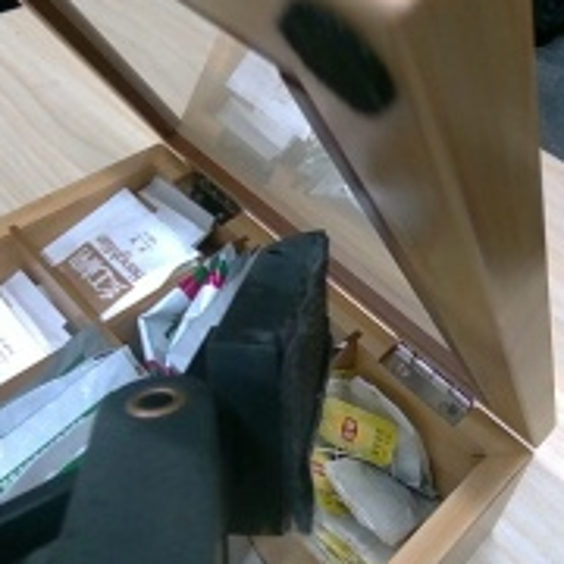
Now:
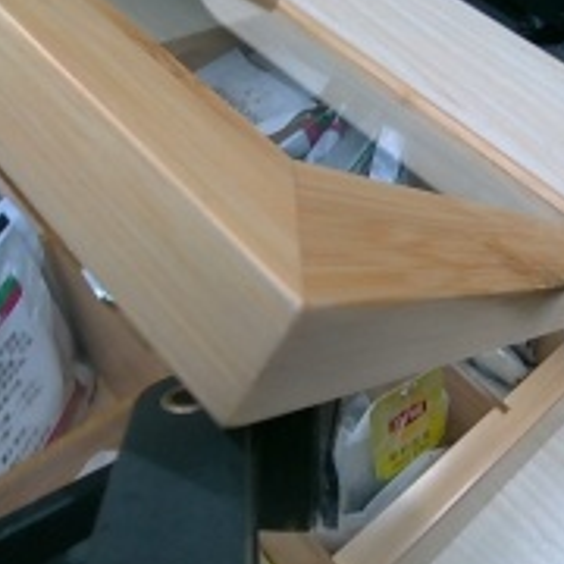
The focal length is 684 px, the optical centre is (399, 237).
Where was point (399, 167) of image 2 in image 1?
hidden
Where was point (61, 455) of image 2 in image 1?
out of view
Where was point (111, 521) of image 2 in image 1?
on the gripper
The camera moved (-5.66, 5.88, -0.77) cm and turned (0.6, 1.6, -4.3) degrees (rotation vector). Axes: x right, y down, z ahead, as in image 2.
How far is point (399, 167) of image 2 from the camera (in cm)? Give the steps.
Same point in image 1: hidden, so can't triangulate
Estimated depth: about 26.9 cm
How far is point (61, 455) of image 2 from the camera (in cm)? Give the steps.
Same point in image 1: out of view, so can't triangulate
Estimated depth: about 17.5 cm
